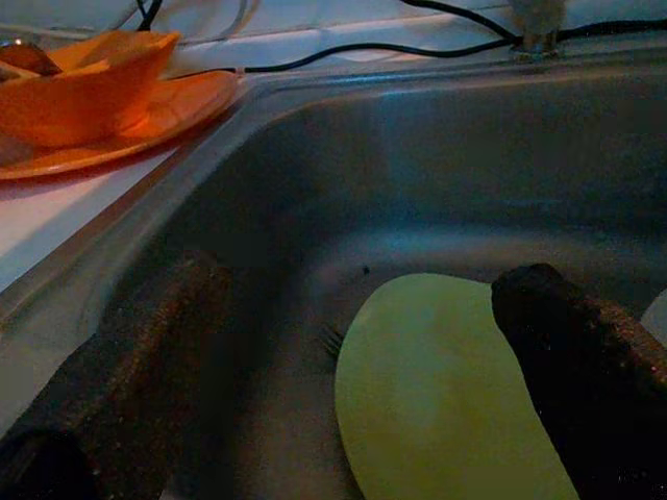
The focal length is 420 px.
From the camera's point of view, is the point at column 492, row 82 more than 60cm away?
No

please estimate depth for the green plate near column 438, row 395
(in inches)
11.0in

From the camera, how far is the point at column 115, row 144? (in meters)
0.307m

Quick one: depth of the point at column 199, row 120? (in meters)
0.312m

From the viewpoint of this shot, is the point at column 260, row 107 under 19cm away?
No

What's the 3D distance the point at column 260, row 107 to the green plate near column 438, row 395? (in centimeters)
27.0cm

